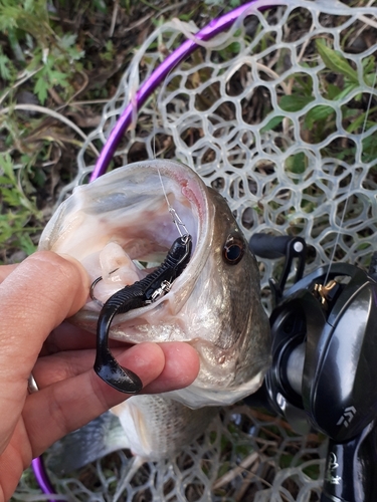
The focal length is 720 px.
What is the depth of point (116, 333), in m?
0.276
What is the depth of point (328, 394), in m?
0.300
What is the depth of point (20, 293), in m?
0.254
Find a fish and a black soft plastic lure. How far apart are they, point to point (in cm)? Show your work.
Fish: pixel (190, 302), depth ~ 28.0 cm
Black soft plastic lure: pixel (133, 302), depth ~ 26.7 cm
Offset across the image ~ 2.1 cm
Depth offset = 28.0 - 26.7 = 1.3 cm
Straight-line distance = sqrt(offset across the image**2 + depth offset**2) = sqrt(2.1**2 + 1.3**2) = 2.5 cm
